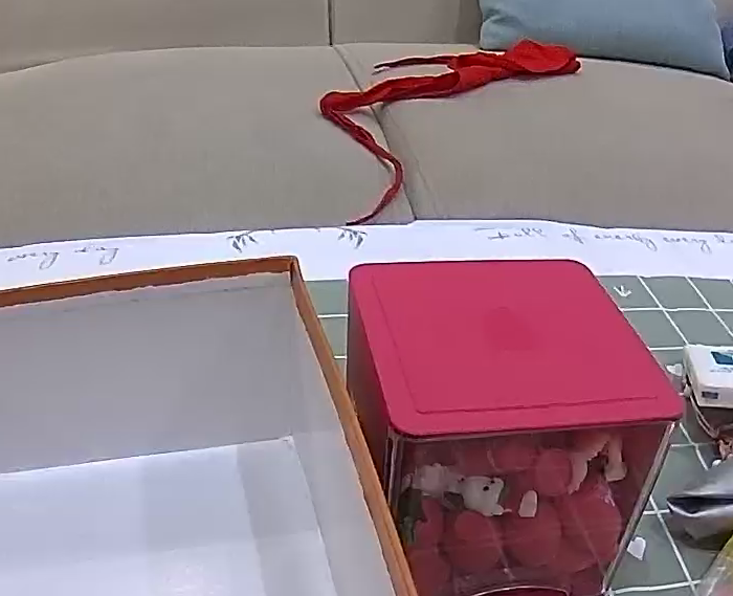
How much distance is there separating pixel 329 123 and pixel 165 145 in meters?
0.185

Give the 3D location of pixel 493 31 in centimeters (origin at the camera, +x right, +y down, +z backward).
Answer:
(20.1, -41.8, -116.2)

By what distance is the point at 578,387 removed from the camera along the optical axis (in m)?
0.294

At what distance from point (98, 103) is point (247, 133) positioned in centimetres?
24.0

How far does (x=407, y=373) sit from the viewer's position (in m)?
0.295

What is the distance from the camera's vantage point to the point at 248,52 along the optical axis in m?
1.131

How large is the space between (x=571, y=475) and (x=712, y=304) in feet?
1.172

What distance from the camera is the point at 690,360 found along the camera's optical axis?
47.8 cm

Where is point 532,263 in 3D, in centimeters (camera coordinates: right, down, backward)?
(8.0, -1.8, -37.4)

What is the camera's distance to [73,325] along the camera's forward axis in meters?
0.358

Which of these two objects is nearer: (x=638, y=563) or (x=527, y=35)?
(x=638, y=563)

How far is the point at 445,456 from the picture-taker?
11.08 inches

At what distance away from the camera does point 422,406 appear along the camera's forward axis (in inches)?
10.94

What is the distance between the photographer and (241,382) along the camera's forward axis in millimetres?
399

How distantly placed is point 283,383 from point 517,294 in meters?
0.134

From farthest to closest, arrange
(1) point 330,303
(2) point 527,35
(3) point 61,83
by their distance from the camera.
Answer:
(2) point 527,35, (3) point 61,83, (1) point 330,303

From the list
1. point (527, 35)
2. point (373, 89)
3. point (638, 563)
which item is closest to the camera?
point (638, 563)

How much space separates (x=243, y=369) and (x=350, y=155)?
1.503ft

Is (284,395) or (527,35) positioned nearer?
(284,395)

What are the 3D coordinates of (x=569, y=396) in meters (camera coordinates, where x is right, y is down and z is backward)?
(0.077, 0.035, -0.289)

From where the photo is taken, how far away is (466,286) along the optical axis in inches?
13.85

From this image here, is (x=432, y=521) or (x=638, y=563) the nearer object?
(x=432, y=521)

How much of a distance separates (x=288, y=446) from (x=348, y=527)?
0.449 ft
